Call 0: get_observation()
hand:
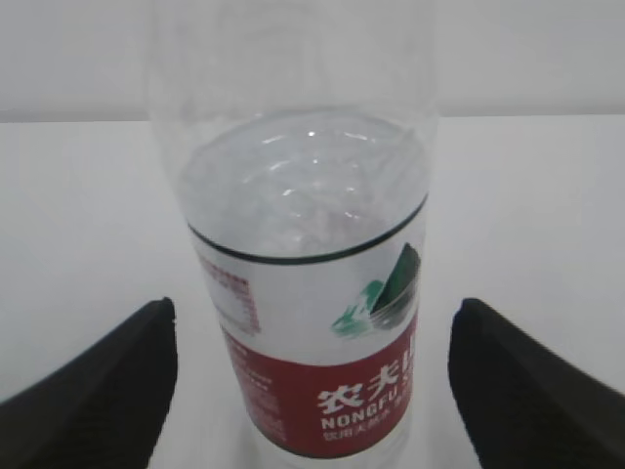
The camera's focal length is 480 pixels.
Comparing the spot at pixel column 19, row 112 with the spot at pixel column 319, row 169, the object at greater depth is the spot at pixel column 19, row 112.
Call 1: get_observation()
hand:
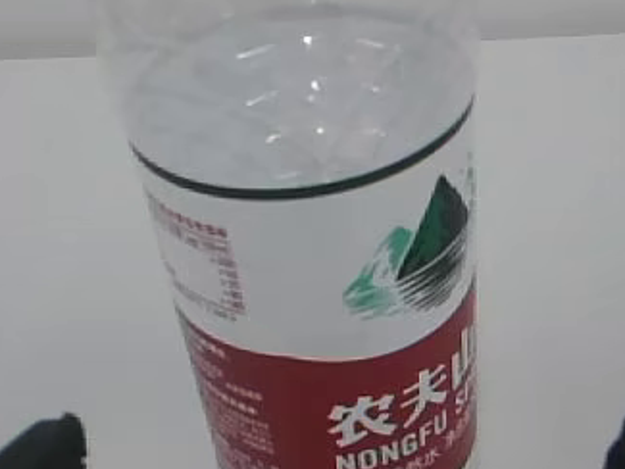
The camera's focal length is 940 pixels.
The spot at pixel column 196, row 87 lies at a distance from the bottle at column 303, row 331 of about 2 inches.
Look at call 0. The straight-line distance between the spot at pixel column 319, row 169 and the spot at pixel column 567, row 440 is 11 inches.
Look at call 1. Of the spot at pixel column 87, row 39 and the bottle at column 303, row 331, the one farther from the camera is the spot at pixel column 87, row 39.
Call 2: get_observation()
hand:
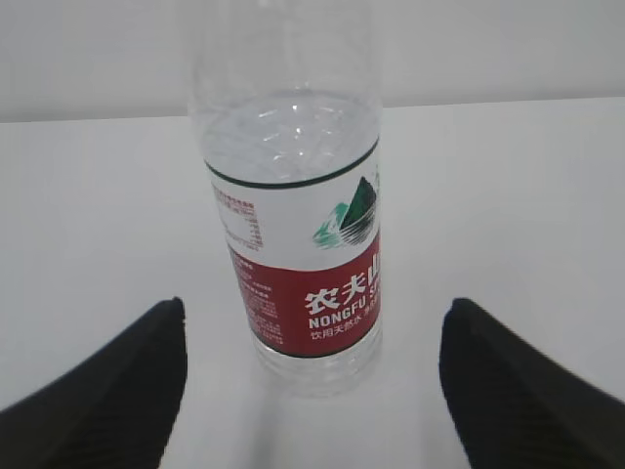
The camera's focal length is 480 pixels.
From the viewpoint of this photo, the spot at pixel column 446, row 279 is 11 inches away.
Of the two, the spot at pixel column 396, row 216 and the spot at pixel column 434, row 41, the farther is the spot at pixel column 434, row 41.
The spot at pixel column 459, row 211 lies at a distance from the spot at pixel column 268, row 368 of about 7 inches.
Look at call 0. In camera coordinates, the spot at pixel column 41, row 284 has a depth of 11 inches.
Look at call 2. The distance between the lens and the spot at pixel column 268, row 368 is 9 inches.
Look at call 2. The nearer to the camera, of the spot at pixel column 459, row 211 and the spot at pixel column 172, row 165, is the spot at pixel column 459, row 211.
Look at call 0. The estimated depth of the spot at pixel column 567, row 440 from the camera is 3 inches.
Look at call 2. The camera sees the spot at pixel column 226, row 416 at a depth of 9 inches.
